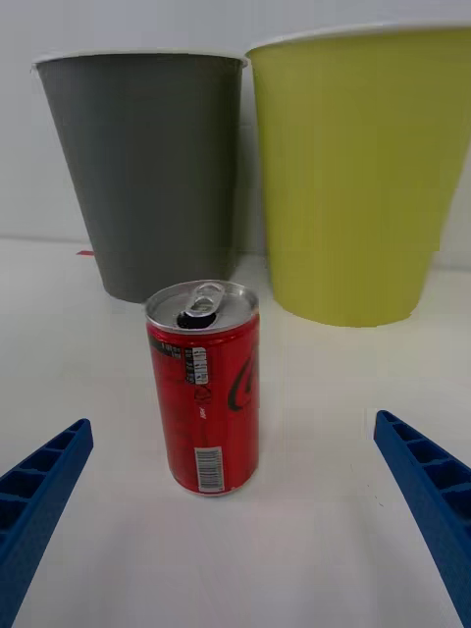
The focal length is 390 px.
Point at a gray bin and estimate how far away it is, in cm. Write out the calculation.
Position in the image: (151, 164)
Edges: (139, 53), (139, 301)
Size in pixels = 301 − 53 = 248 px
Physical size ≈ 22.7 cm
Depth = focal length × physical size ÷ size in pixels = 390 × 22.7 ÷ 248 = 35.7 cm
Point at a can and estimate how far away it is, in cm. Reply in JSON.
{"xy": [205, 351], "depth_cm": 15.7}
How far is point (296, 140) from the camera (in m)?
0.299
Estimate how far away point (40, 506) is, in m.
0.100
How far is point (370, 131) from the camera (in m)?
0.273
